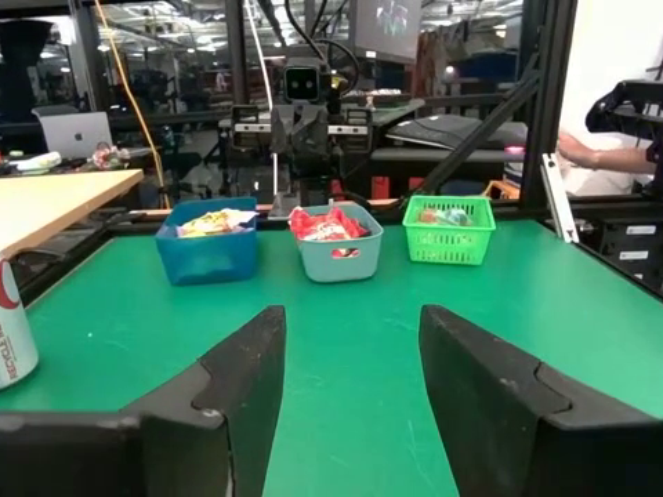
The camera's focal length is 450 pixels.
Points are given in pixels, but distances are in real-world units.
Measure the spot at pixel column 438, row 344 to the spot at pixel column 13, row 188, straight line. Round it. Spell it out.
One hundred twenty-five centimetres.
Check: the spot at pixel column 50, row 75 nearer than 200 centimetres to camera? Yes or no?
No.
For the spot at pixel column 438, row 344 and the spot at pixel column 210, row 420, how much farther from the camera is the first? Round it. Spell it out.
Four centimetres.
